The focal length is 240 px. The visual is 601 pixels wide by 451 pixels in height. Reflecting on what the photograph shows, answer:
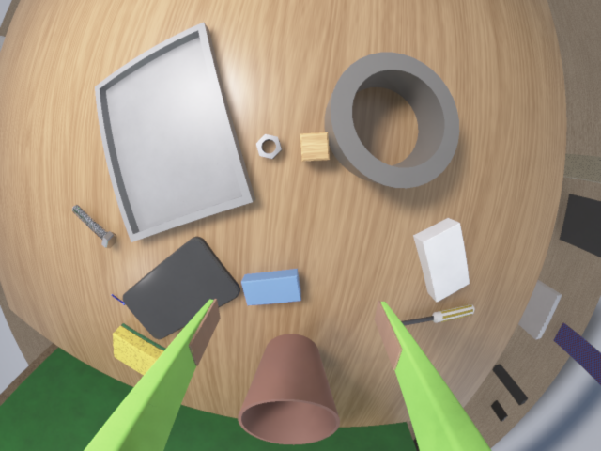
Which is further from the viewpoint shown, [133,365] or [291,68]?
[133,365]

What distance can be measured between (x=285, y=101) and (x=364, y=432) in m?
0.746

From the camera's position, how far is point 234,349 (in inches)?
10.40

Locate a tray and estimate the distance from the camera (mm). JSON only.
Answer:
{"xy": [171, 136], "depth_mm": 201}

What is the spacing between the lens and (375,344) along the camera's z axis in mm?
261

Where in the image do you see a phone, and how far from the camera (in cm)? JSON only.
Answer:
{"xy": [180, 288], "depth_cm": 23.5}

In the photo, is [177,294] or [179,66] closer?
[179,66]

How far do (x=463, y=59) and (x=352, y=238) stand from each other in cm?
23.4

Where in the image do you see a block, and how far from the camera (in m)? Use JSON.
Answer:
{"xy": [271, 287], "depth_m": 0.221}

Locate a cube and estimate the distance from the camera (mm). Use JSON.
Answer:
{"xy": [315, 147], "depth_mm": 187}

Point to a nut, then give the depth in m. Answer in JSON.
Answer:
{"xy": [264, 141], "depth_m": 0.200}

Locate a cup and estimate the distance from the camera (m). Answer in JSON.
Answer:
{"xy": [289, 381], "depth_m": 0.177}

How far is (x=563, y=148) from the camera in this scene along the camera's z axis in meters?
0.196

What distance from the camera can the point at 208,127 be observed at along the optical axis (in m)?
0.200

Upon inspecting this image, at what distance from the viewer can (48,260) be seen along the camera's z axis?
0.792 ft

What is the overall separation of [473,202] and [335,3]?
253 millimetres

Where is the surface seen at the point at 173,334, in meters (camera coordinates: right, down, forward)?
(-0.162, 0.140, 0.261)

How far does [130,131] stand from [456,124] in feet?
1.001

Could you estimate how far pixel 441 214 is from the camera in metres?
0.222

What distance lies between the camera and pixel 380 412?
0.302 meters

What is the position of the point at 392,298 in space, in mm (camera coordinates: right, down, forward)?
(99, 79, 245)

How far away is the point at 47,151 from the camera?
200 millimetres
